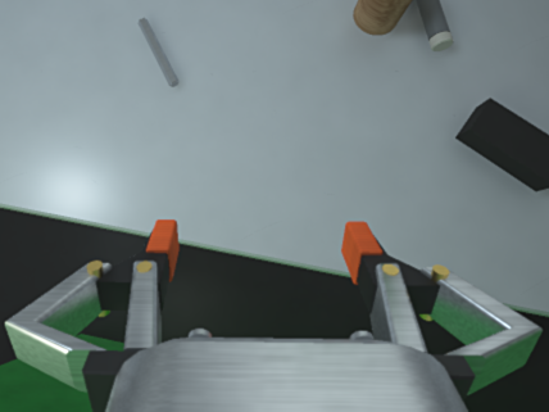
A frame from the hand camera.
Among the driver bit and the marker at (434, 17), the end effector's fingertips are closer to the driver bit.
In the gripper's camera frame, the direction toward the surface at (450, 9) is up.
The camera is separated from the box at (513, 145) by 29.3 centimeters.
